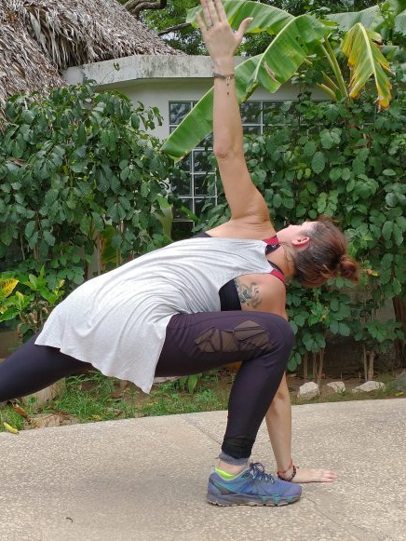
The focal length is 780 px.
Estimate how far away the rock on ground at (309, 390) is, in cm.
561.3
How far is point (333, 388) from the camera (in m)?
5.82
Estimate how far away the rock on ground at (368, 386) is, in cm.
577.3
